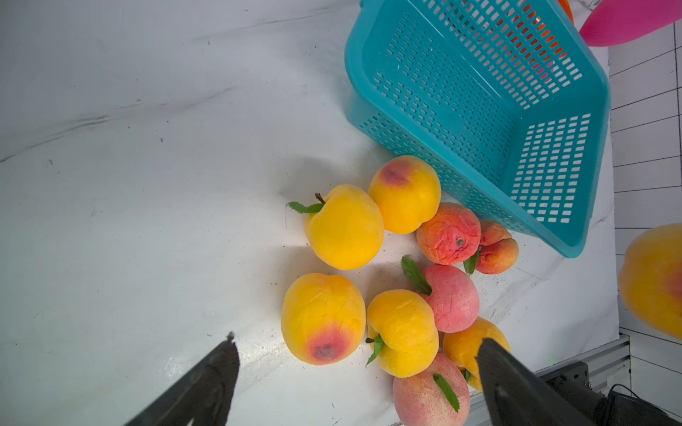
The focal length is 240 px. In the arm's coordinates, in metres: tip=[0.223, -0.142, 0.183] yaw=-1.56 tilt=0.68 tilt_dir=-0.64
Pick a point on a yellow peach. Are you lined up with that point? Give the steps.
Yellow peach: at (399, 312)
Where the gripper would land if lowered straight down: (278, 274)
Offset right in the picture ~ 0.104 m
Offset up in the picture ~ -0.033 m
Picture right, in the arm's axes = (cos(yaw), sin(yaw)) = (cos(-1.56), sin(-1.56)) = (0.011, -1.000)
Picture up, in the arm's axes = (-sin(yaw), cos(yaw)) = (1.000, 0.011)
Move = offset right * picture right + offset up * picture up = 0.104 * (0.011, -1.000) + (-0.033) * (1.000, 0.011) = (-0.032, -0.104) m
New position = tip + move = (0.223, -0.142) + (-0.032, -0.104) = (0.191, -0.246) m
Distance to move = sqrt((-0.032)**2 + (-0.104)**2) = 0.109 m
Lined up (within 0.02 m)? 0.109 >= 0.02, so no
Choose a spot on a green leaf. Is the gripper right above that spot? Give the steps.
Green leaf: at (439, 379)
Where the gripper would land if lowered straight down: (278, 274)
Offset right in the picture ~ 0.153 m
Offset up in the picture ~ -0.104 m
Picture right, in the arm's axes = (cos(yaw), sin(yaw)) = (cos(-1.56), sin(-1.56)) = (0.011, -1.000)
Picture up, in the arm's axes = (-sin(yaw), cos(yaw)) = (1.000, 0.011)
Move = offset right * picture right + offset up * picture up = 0.153 * (0.011, -1.000) + (-0.104) * (1.000, 0.011) = (-0.102, -0.154) m
New position = tip + move = (0.223, -0.142) + (-0.102, -0.154) = (0.121, -0.296) m
Distance to move = sqrt((-0.102)**2 + (-0.154)**2) = 0.185 m
Lined up (within 0.02 m)? 0.185 >= 0.02, so no
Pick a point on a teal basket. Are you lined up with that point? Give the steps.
Teal basket: at (479, 80)
Where the gripper would land if lowered straight down: (278, 274)
Offset right in the picture ~ 0.302 m
Offset up in the picture ~ 0.259 m
Picture right, in the arm's axes = (cos(yaw), sin(yaw)) = (cos(-1.56), sin(-1.56)) = (0.011, -1.000)
Picture up, in the arm's axes = (-sin(yaw), cos(yaw)) = (1.000, 0.011)
Move = offset right * picture right + offset up * picture up = 0.302 * (0.011, -1.000) + 0.259 * (1.000, 0.011) = (0.262, -0.299) m
New position = tip + move = (0.223, -0.142) + (0.262, -0.299) = (0.485, -0.441) m
Distance to move = sqrt(0.262**2 + (-0.299)**2) = 0.398 m
Lined up (within 0.02 m)? 0.398 >= 0.02, so no
